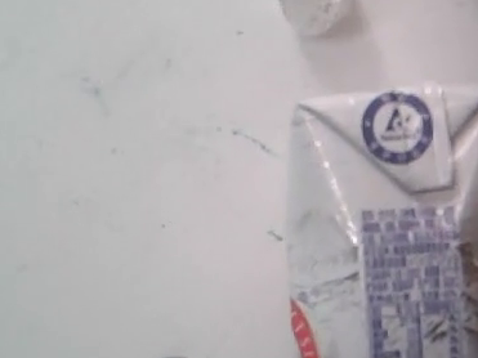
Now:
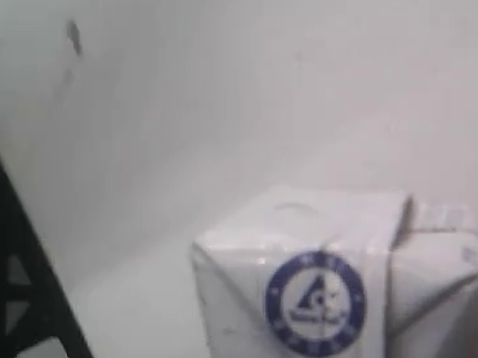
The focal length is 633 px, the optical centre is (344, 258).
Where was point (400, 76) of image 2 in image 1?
out of view
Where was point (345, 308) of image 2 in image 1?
moved
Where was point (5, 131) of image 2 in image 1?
out of view
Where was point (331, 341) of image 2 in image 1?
moved
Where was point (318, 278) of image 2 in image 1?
moved
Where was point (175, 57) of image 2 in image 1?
out of view
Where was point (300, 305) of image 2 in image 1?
moved
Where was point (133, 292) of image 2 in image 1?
out of view
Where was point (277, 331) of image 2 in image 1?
moved
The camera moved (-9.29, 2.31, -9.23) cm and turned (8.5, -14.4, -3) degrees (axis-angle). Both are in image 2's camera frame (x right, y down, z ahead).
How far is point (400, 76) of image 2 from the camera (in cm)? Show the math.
Match in image 1: out of view, so can't triangulate
Depth ≈ 28.1 cm
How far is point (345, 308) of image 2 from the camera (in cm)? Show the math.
Match in image 1: it moved, so can't triangulate
Depth ≈ 8.4 cm
